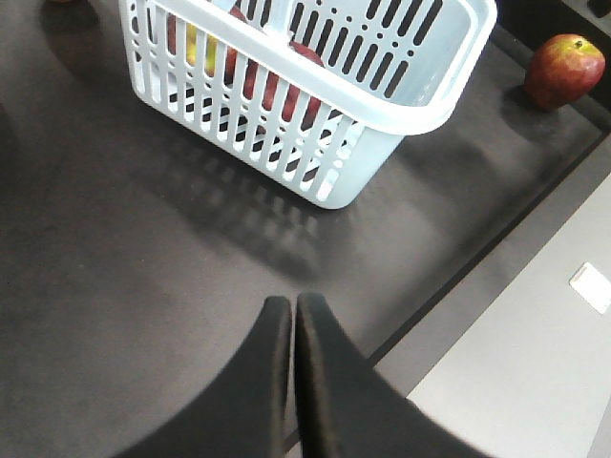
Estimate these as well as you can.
Measured from the camera, is the spot at (396,323) farther than the spot at (376,202)? No
Measured from the camera, is the spot at (209,163) farther than the spot at (233,389)? Yes
Measured from the camera, is the spot at (167,176) farther than the spot at (225,30)? Yes
Please tell me the depth of the spot at (52,408) as seen from the camera. Measure in inches. 11.1
